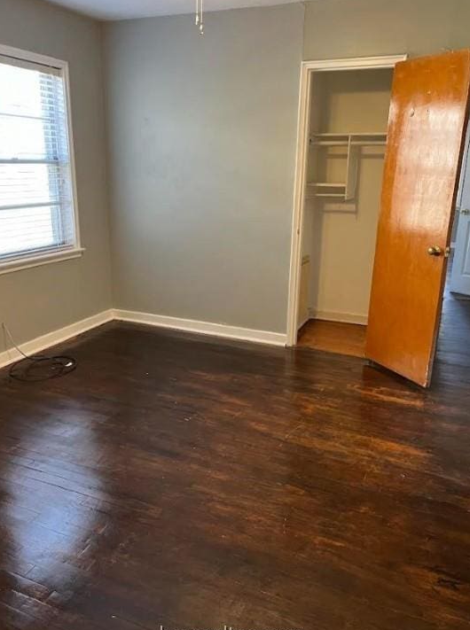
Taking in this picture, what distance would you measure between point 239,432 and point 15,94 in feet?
9.24

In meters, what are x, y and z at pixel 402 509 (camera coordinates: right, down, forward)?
(0.74, 0.87, 2.21)

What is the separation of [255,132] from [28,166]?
5.75 ft

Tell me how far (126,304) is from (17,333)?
122cm

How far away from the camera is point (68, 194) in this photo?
4098 millimetres

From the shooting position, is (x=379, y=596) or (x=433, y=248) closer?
(x=379, y=596)

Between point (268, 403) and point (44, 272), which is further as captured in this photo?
point (44, 272)

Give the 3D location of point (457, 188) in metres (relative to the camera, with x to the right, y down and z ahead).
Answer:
(1.34, -0.77, 2.98)

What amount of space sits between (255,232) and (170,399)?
163 cm

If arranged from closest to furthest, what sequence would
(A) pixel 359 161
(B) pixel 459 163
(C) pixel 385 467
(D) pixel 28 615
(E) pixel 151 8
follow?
1. (D) pixel 28 615
2. (C) pixel 385 467
3. (B) pixel 459 163
4. (E) pixel 151 8
5. (A) pixel 359 161

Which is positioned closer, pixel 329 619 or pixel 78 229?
pixel 329 619

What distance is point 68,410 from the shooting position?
3.04 meters

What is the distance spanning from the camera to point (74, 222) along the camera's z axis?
4195mm

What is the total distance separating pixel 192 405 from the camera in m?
3.13

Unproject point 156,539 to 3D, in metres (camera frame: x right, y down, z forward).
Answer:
(-0.32, 0.91, 2.01)

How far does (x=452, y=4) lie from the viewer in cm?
316

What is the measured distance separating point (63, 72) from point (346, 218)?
272 centimetres

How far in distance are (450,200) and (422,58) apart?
92 centimetres

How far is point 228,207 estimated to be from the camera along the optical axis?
4121 mm

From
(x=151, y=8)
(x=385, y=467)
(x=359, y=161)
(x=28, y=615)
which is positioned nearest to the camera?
(x=28, y=615)

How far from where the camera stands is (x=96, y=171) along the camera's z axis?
14.3 ft

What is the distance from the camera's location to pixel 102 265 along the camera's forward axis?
4.63m

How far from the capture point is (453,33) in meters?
3.20
